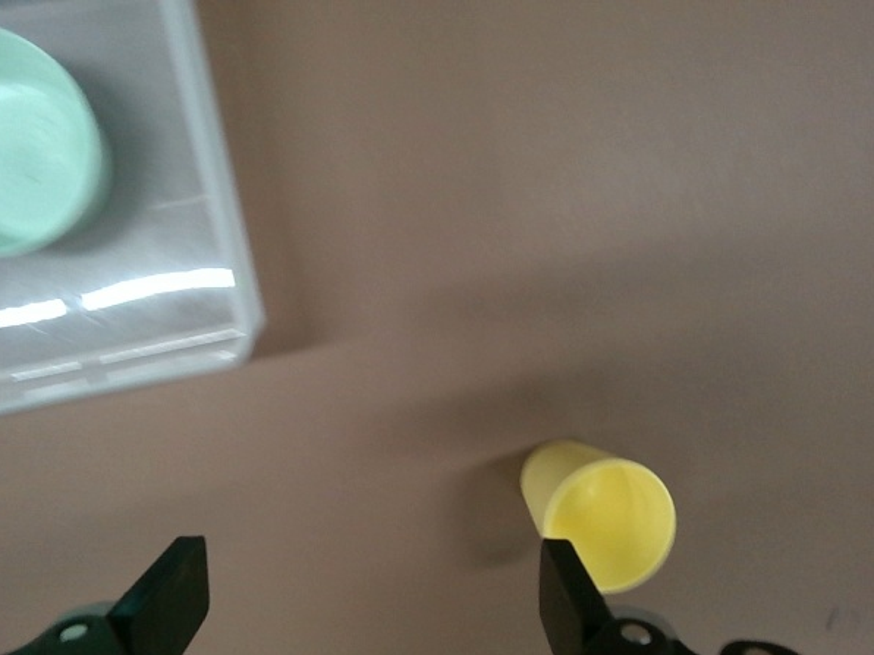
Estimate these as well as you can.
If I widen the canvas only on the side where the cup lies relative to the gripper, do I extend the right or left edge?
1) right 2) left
1
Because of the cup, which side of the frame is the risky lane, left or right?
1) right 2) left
1
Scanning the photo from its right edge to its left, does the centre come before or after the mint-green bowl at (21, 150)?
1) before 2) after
1
